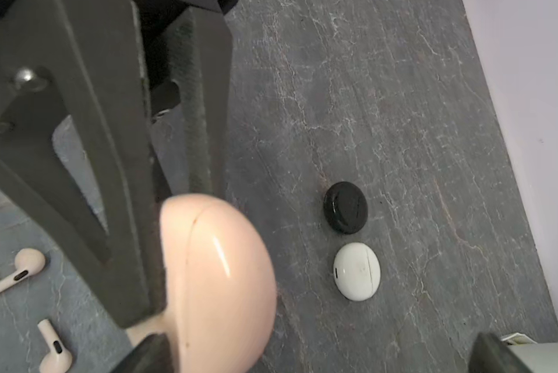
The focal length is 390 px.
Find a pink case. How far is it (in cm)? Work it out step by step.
Position in the image: (221, 292)
Edge pixels: (165, 284), (275, 315)
Size in pixels = sqrt((275 - 165)^2 + (315 - 284)^2) = 114 px
True size: about 2.9 cm
Depth = focal length * true size / size in pixels = 390 * 2.9 / 114 = 9.9 cm
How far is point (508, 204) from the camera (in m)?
0.582
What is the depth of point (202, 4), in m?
0.127
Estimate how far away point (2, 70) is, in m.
0.097
